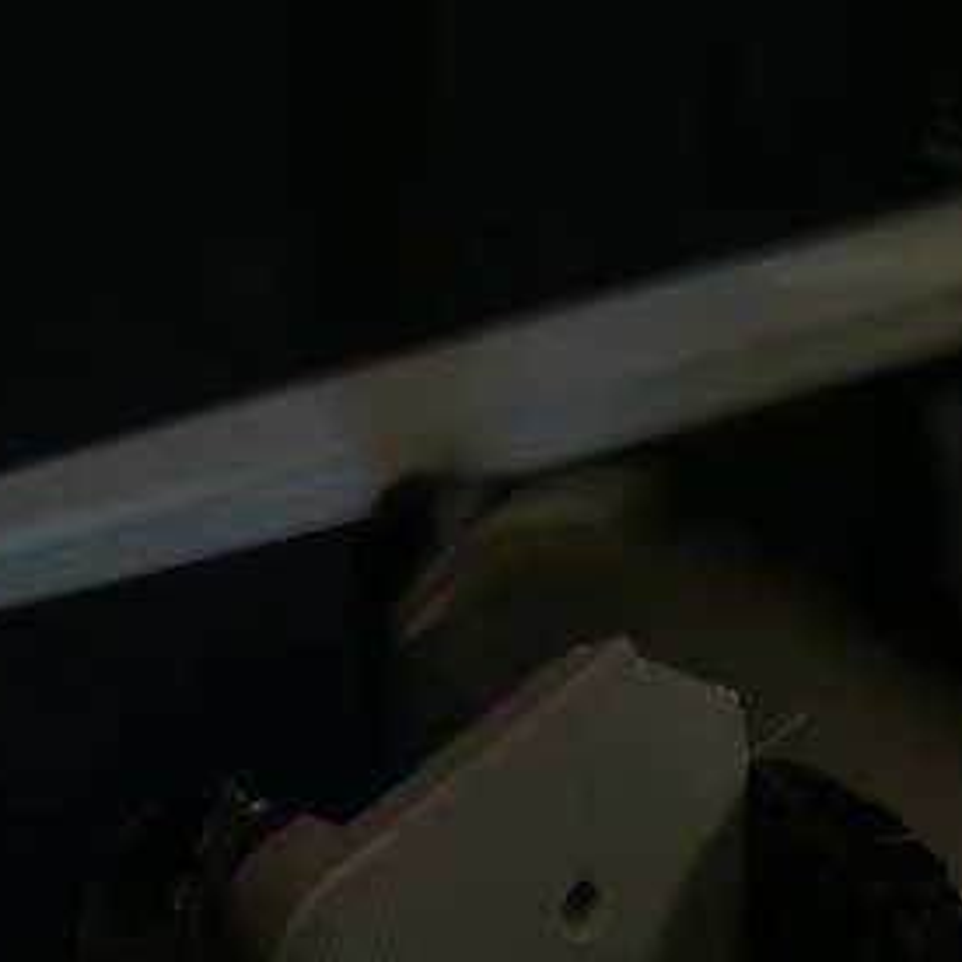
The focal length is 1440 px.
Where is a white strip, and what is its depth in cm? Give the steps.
Position in the image: (596, 376)
Edges: (330, 379), (366, 507)
Apparent size = √((366 − 330)² + (507 − 379)²) = 133 px
Physical size ≈ 5.6 cm
Distance from the camera = focal length × physical size / apparent size = 1440 × 5.6 / 133 = 60.6 cm
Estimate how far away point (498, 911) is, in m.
0.10
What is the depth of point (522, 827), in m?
0.10
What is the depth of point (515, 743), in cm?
9.5
